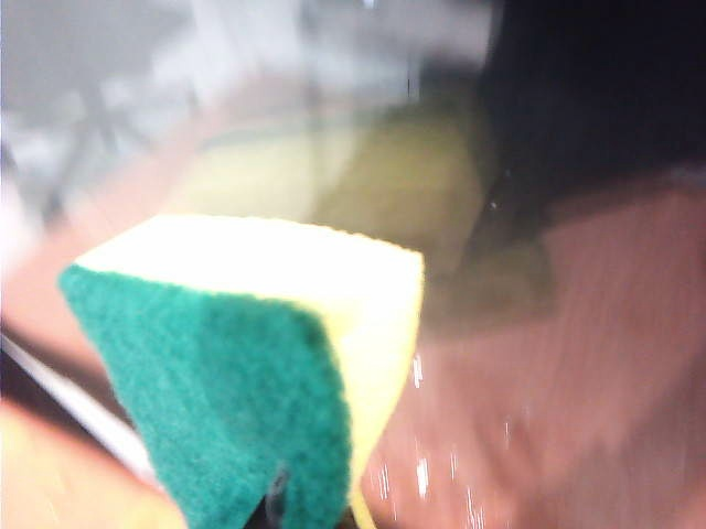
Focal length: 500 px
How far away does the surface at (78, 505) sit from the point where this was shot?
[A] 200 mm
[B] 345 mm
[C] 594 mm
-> [B] 345 mm
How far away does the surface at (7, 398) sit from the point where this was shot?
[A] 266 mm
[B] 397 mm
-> [B] 397 mm
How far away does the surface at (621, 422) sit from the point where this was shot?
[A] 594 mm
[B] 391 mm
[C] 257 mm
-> [B] 391 mm
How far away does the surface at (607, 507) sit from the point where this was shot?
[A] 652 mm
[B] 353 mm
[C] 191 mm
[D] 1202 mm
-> [B] 353 mm
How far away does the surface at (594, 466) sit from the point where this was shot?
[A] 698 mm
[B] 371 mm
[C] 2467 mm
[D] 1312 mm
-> [B] 371 mm
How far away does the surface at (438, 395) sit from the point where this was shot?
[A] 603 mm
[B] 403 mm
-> [B] 403 mm
